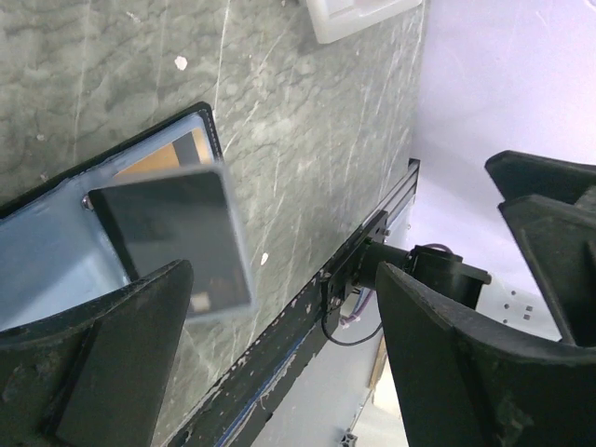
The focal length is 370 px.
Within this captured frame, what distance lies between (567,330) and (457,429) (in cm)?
12.9

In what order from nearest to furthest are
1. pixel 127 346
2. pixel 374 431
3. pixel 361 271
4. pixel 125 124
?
pixel 127 346 → pixel 125 124 → pixel 361 271 → pixel 374 431

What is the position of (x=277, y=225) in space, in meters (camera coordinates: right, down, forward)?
(-0.016, 0.000, 0.300)

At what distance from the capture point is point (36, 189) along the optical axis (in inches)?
5.35

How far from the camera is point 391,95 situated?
1.531 feet

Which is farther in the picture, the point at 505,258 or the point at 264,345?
the point at 505,258

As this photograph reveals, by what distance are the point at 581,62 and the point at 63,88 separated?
0.633 metres

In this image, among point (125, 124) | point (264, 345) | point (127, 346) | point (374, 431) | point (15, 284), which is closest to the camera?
point (127, 346)

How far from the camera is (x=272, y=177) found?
10.85 inches

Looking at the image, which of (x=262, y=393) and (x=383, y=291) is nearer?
(x=383, y=291)

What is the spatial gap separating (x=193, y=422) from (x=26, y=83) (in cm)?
23.7

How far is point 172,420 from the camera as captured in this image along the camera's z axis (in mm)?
243

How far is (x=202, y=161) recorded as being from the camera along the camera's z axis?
0.624 ft

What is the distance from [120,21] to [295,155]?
0.547 feet

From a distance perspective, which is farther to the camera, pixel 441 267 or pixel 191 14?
pixel 441 267

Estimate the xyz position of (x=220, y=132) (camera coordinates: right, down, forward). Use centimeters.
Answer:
(-4.5, -5.5, 21.5)

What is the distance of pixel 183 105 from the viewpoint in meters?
0.187

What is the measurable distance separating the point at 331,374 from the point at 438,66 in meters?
0.525

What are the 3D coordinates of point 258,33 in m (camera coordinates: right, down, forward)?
(-0.024, -0.118, 0.221)

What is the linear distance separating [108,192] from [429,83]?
1.983ft

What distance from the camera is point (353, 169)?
1.356ft

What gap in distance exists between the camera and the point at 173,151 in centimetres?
17.3

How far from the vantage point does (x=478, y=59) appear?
1.855ft
